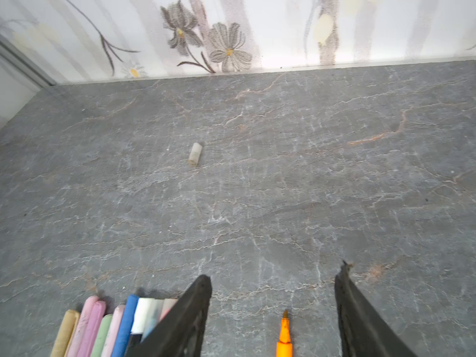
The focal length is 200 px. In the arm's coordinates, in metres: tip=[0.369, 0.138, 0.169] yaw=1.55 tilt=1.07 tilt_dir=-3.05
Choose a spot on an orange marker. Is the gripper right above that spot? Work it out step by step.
Orange marker: pixel (283, 346)
Where the gripper would land: (295, 306)
Gap right in the picture ≈ -0.012 m
Gap up in the picture ≈ -0.031 m
Picture right, in the arm's axes = (cos(yaw), sin(yaw)) = (cos(1.55), sin(1.55)) = (0.021, 1.000)
Picture up, in the arm's axes = (-sin(yaw), cos(yaw)) = (-1.000, 0.021)
Move = gap right · picture right + gap up · picture up = -0.012 · (0.021, 1.000) + (-0.031) · (-1.000, 0.021) = (0.031, -0.013) m
Target = tip + move = (0.369, 0.138) + (0.031, -0.013) = (0.400, 0.125) m
Distance to move = √(0.031² + (-0.013)²) = 0.034 m
Lined up (within 0.02 m)? 0.034 ≥ 0.02, so no
